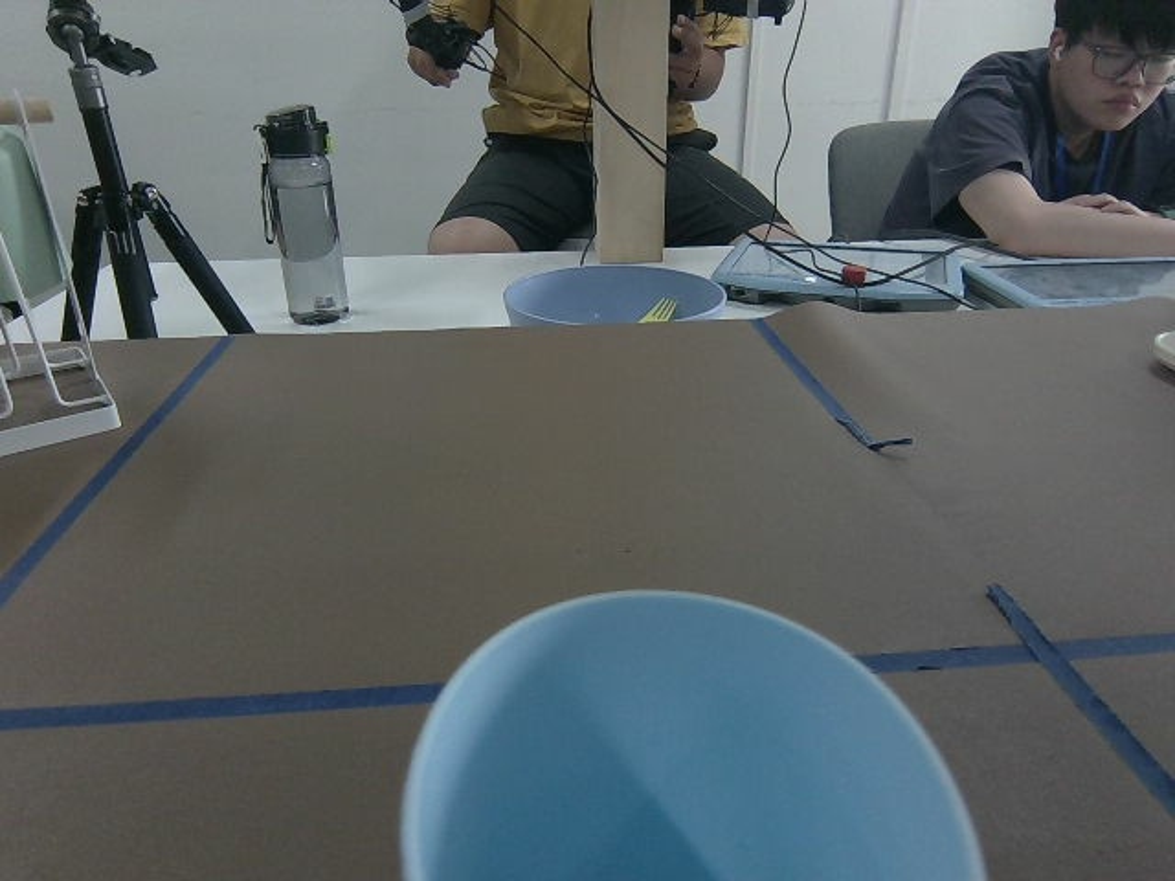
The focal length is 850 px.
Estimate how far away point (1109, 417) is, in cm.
50.0
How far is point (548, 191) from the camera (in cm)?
145.3
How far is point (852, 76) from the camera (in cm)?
242.6
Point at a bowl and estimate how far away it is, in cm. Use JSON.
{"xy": [577, 294], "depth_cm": 83.0}
